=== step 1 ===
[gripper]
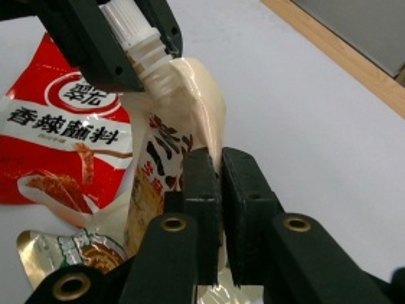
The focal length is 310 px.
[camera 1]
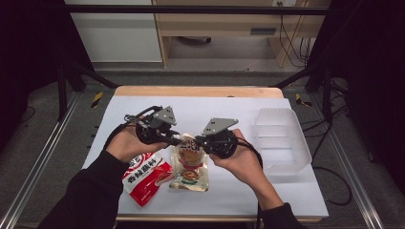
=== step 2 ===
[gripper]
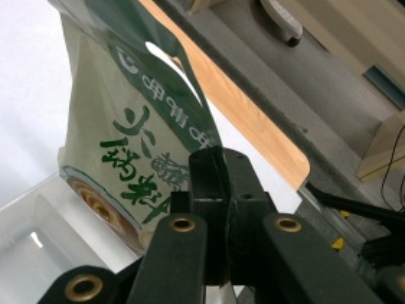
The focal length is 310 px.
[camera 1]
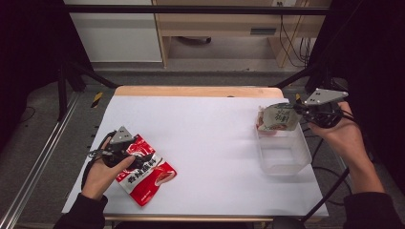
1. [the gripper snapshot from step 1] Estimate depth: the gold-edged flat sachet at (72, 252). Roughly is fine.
approx. 8 in
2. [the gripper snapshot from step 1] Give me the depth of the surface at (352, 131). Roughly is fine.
approx. 14 in
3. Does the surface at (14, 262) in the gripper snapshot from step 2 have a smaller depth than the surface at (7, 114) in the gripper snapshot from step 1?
yes
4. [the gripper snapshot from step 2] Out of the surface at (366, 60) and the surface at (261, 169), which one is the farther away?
the surface at (366, 60)
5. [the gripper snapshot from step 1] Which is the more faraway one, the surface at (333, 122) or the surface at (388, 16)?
the surface at (388, 16)
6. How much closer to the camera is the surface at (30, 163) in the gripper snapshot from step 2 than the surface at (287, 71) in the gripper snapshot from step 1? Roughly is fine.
5 in
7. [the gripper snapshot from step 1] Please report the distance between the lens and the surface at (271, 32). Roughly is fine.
approx. 18 in
